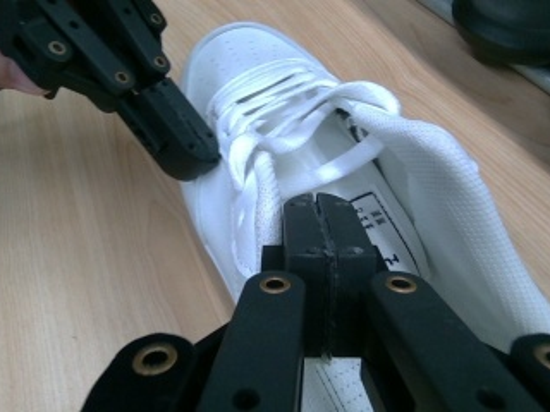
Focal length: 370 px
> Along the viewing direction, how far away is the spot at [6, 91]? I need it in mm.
~323 millimetres.
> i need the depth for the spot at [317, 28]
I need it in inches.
~11.6 inches.
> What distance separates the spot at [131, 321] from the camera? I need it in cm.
~19.8 centimetres.
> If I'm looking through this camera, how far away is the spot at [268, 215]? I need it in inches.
~4.7 inches.
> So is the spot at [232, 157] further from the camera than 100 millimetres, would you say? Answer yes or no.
Yes.
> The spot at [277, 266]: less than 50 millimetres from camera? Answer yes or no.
No.
